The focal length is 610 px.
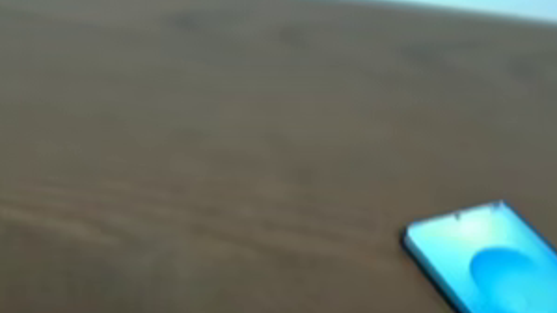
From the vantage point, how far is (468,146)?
1.362 feet

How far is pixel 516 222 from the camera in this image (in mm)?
341

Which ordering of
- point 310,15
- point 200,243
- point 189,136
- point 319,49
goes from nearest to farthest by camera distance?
point 200,243 → point 189,136 → point 319,49 → point 310,15

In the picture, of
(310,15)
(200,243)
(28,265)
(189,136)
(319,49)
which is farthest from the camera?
(310,15)

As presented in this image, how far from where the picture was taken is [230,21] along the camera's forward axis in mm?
504

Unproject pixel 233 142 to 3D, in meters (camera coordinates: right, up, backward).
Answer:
(-0.028, 0.009, -0.372)

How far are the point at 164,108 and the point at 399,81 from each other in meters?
0.19

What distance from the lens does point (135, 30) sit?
461 millimetres

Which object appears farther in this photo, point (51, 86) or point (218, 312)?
point (51, 86)

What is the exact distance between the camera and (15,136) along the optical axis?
1.107 ft

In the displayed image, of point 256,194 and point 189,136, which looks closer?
point 256,194

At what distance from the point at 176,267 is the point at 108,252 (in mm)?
33

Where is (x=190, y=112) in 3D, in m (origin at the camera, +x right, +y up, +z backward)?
(-0.057, 0.028, -0.387)

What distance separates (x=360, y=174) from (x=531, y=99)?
19.5cm

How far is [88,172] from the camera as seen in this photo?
1.068ft

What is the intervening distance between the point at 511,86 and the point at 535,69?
0.05m

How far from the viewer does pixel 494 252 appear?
0.32 m

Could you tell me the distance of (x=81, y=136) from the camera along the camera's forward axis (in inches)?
13.70

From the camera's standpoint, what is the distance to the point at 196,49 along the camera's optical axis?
1.495 feet

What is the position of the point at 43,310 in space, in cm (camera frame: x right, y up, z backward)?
(-10.1, -6.6, -25.2)

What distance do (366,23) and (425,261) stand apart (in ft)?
0.95

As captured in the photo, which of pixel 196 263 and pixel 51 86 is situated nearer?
pixel 196 263

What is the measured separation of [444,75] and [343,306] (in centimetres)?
26.5
